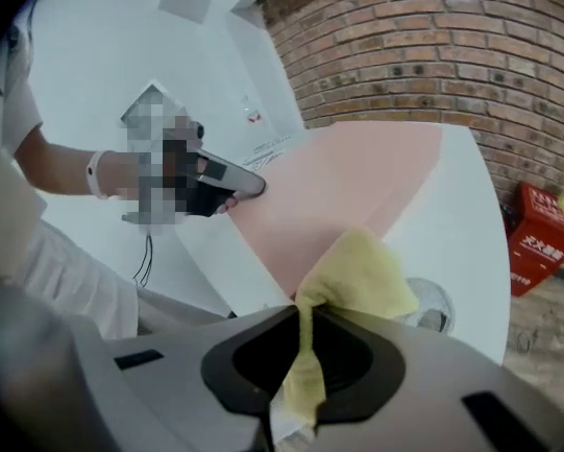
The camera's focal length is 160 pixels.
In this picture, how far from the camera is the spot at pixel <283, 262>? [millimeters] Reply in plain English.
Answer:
From where the picture was taken, the spot at pixel <283, 262> is about 124 mm away.
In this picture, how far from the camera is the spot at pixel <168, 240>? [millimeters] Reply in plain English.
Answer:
From where the picture was taken, the spot at pixel <168, 240> is about 511 mm away.
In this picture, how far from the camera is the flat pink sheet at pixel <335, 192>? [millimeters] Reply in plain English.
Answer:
From where the picture was taken, the flat pink sheet at pixel <335, 192> is about 145 mm away.
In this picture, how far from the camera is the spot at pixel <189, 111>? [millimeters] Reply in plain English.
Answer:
From where the picture was taken, the spot at pixel <189, 111> is about 546 mm away.
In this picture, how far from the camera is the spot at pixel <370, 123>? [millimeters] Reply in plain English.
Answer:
From where the picture was taken, the spot at pixel <370, 123> is about 234 mm away.
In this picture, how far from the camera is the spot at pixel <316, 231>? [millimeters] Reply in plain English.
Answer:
From where the picture was taken, the spot at pixel <316, 231> is about 129 mm away.
